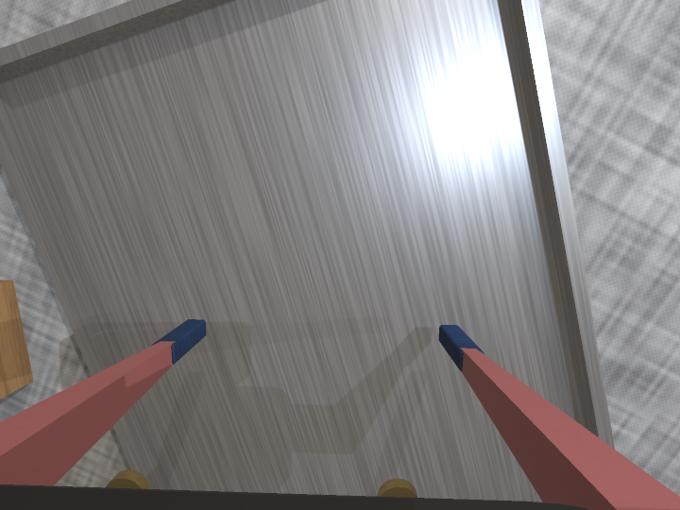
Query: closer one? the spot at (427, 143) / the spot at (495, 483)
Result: The spot at (427, 143).
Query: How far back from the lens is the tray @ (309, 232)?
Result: I'd estimate 0.148 m.
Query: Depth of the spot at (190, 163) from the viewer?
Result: 0.145 m from the camera.
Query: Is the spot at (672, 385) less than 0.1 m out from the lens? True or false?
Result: false
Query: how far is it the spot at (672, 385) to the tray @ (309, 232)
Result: About 0.197 m apart.
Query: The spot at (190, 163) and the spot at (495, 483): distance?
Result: Best guess: 0.225 m.
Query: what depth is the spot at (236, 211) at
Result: Somewhere near 0.148 m.
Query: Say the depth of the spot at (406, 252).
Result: I'd estimate 0.147 m.
